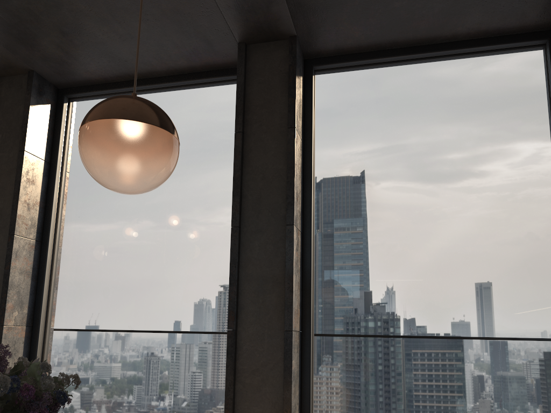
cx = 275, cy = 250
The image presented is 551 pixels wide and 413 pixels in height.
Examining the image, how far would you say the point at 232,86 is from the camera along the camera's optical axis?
3322mm

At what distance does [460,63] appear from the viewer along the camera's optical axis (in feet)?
9.71

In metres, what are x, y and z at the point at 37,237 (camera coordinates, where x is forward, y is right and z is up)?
(3.39, -1.70, 0.09)

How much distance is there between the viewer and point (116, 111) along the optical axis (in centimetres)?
107

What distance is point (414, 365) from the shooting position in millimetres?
2715

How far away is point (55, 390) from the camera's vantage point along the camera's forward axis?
752mm

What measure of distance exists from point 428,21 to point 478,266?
4.80 ft

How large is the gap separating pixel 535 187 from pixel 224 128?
78.3 inches

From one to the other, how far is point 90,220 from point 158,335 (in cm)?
100

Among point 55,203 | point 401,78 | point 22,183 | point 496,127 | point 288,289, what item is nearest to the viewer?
point 288,289

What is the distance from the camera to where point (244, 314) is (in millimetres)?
2733

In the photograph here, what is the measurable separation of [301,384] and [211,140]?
174cm

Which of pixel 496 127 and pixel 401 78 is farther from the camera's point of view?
pixel 401 78

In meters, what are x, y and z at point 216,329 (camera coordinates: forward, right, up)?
(3.04, -0.38, -0.51)

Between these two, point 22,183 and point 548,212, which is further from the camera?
point 22,183

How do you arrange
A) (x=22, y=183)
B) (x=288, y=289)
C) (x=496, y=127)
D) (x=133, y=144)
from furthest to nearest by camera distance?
(x=22, y=183) → (x=496, y=127) → (x=288, y=289) → (x=133, y=144)

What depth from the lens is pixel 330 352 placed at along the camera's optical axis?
2842 mm

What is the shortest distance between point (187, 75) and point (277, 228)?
1418mm

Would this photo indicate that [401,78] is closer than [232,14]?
No

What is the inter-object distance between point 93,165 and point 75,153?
2.73 meters

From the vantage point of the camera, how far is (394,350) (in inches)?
109

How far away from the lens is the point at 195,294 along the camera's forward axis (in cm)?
311

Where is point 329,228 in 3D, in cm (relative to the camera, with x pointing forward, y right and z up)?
(298, 34, 14)
